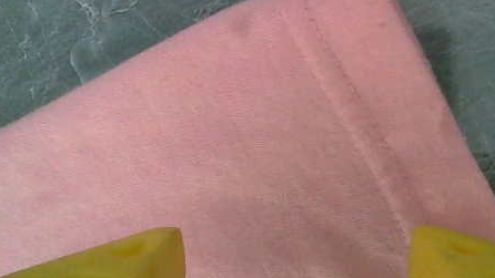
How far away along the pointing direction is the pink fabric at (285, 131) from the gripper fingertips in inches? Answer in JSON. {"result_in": 0.8}
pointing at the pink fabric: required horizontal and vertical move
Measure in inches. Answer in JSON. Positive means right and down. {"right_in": -0.1, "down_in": -0.7}
